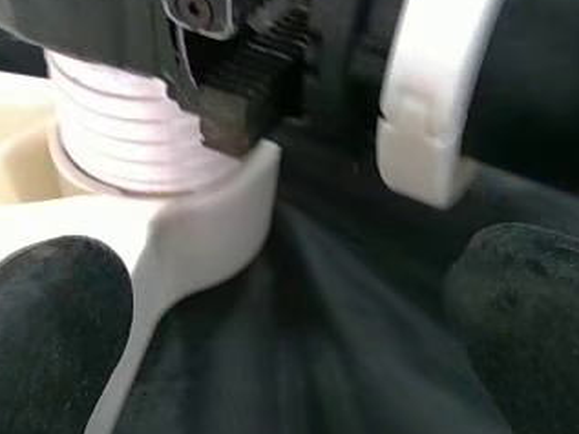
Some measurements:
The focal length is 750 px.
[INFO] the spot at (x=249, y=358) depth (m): 0.160
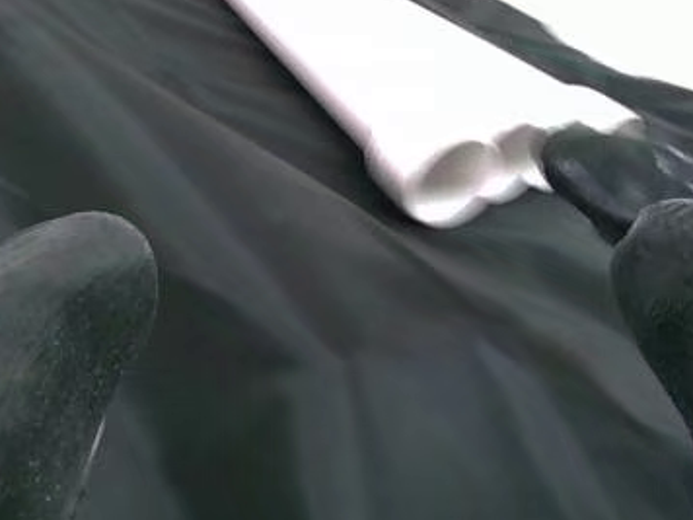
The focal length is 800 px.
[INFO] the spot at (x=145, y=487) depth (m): 0.197
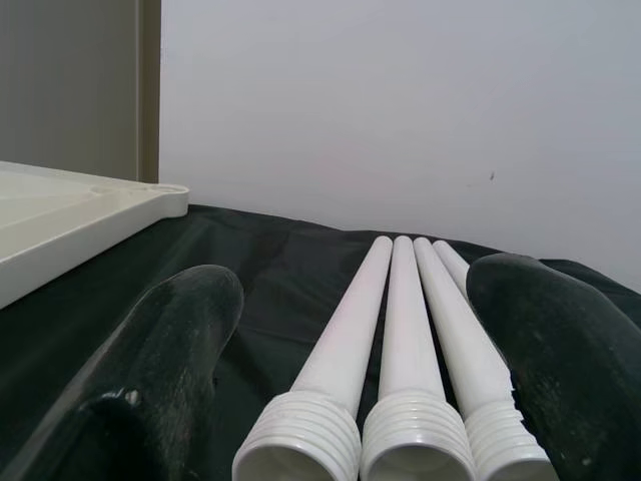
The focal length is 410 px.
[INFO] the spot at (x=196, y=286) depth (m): 0.079
